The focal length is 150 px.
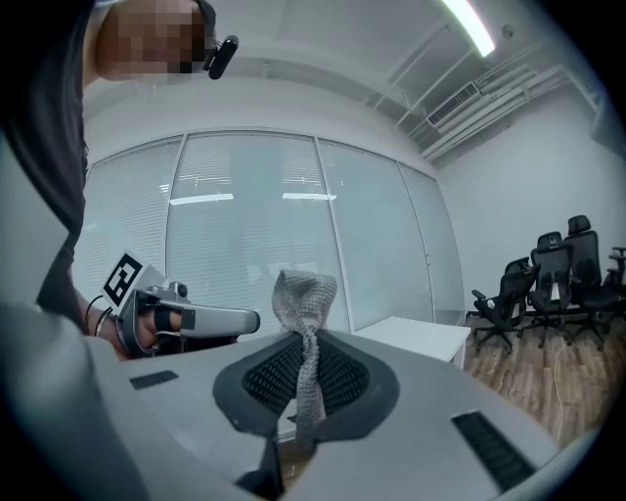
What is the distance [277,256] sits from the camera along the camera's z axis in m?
0.84

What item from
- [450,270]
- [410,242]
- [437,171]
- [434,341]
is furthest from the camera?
[437,171]

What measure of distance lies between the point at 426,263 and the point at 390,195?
2.635 ft

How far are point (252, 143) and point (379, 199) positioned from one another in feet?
3.73

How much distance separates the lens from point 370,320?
98.1 centimetres

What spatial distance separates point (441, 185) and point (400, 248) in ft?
5.93

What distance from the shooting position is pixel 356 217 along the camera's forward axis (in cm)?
109.1

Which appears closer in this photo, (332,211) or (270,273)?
(270,273)

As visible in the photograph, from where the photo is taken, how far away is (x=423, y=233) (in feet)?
4.54

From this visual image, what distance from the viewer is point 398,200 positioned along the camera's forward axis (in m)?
1.33

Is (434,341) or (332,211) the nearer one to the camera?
(434,341)

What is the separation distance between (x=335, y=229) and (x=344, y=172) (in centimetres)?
54.7

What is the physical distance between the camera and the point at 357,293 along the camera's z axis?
98.3cm

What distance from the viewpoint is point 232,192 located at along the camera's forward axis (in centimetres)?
80.4

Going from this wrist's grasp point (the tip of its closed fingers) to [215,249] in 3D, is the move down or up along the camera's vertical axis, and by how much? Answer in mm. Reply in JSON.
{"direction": "up", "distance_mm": 80}

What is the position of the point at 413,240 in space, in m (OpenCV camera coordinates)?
(0.987, -0.136, 1.297)

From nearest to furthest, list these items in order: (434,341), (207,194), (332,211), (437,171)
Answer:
(434,341), (207,194), (332,211), (437,171)

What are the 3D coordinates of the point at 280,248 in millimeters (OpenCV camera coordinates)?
(-193, -35, 854)

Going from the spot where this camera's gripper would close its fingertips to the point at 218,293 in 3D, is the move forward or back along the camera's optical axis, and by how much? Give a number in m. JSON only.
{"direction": "forward", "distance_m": 0.588}

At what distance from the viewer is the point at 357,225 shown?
3.545 ft

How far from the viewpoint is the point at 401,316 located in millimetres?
1090

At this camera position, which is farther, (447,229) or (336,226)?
(447,229)

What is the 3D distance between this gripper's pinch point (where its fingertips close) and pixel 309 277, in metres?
0.04

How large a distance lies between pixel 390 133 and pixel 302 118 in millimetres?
1336

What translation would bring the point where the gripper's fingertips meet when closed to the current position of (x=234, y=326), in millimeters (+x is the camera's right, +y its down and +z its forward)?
(-70, 17, 19)

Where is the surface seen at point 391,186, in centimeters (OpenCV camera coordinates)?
(80.4, -69.3, 133.5)

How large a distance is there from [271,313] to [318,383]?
0.76 meters
